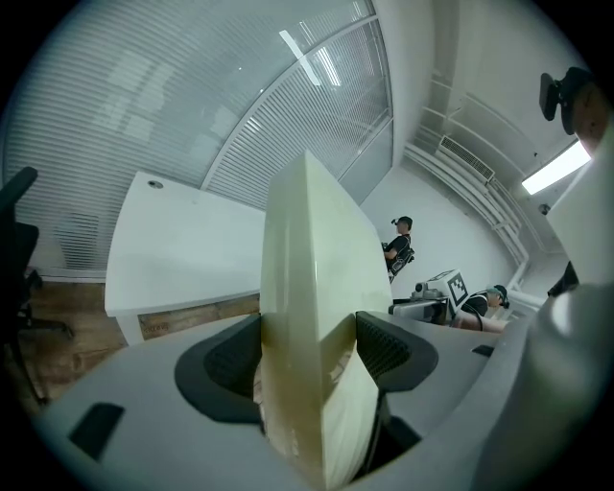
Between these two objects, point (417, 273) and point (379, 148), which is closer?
point (379, 148)

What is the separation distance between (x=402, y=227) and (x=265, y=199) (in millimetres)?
2007

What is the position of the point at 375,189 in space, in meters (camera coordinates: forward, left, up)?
(2.247, -1.150, 0.929)

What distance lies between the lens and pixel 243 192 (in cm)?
84.6

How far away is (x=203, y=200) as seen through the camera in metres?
0.556

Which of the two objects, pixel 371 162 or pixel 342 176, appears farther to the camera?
pixel 371 162

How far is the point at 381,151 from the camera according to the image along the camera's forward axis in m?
1.549

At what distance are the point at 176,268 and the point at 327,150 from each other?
1224 millimetres

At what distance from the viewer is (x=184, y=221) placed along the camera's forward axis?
15.76 inches

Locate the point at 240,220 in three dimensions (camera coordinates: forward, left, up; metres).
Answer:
(0.670, 0.333, 0.118)

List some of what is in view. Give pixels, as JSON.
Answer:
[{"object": "folder", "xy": [312, 315]}]

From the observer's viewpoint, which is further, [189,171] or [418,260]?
[418,260]

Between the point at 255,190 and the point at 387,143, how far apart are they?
5.749ft

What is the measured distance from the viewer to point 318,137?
2.948ft

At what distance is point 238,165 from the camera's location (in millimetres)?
704

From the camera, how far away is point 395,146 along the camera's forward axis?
64.33 inches

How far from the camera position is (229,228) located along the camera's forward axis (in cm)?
55.8

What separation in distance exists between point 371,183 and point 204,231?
2.268m
